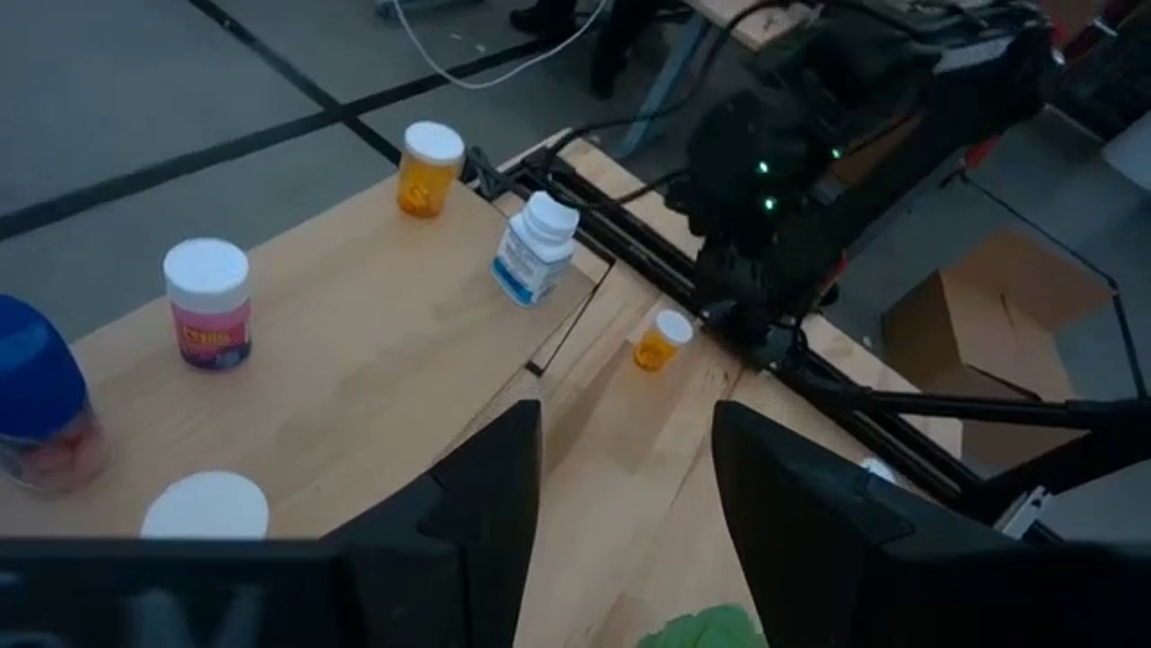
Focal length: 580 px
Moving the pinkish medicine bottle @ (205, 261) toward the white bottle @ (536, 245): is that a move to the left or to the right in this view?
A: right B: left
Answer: A
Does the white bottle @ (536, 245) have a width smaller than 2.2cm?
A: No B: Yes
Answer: A
